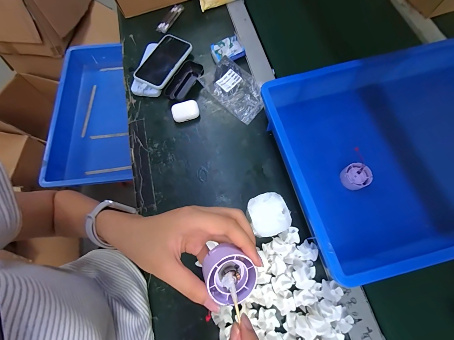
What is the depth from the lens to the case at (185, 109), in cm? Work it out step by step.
Edges: (172, 115), (198, 107)
Physical size parallel to the image plane ≈ 6.2 cm
Size in the image = √((198 − 172)² + (115 − 107)²) = 27 px
Focal length ≈ 220 px
Distance from the camera = focal length × physical size / size in the image = 220 × 6.2 / 27 = 50.5 cm
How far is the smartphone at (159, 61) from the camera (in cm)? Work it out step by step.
Edges: (181, 38), (146, 84)
Physical size parallel to the image plane ≈ 13.7 cm
Size in the image = √((181 − 146)² + (84 − 38)²) = 58 px
Distance from the camera = focal length × physical size / size in the image = 220 × 13.7 / 58 = 52.0 cm
